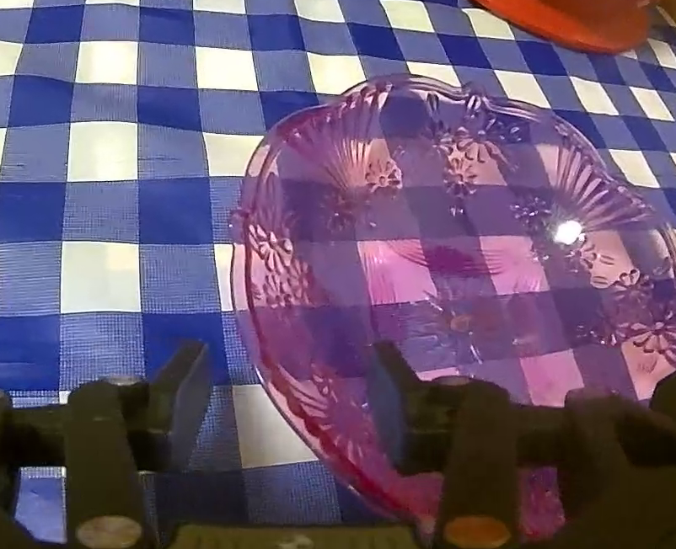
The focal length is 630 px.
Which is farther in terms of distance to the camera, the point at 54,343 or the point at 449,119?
the point at 449,119

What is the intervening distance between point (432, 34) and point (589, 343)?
192 millimetres

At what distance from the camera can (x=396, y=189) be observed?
0.240 metres

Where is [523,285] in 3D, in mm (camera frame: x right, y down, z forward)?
(76, 5, 249)

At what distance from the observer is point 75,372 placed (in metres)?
0.185

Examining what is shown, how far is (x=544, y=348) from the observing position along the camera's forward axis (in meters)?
0.239

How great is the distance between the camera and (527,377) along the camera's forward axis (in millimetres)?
230

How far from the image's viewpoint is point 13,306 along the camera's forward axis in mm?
190

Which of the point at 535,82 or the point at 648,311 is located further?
the point at 535,82

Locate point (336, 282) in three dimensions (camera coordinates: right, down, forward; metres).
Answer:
(0.000, 0.003, 0.221)

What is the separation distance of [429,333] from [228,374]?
0.074 metres

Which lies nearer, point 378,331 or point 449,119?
point 378,331

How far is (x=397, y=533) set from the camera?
65mm

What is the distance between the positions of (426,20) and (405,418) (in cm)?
29.1

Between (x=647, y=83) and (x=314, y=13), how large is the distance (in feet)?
0.769

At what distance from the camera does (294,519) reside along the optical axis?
182 millimetres

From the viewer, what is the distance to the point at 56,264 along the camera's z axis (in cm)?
20.2

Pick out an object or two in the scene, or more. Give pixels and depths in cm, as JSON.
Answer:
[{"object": "single pink plate", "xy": [467, 249], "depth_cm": 24.8}]
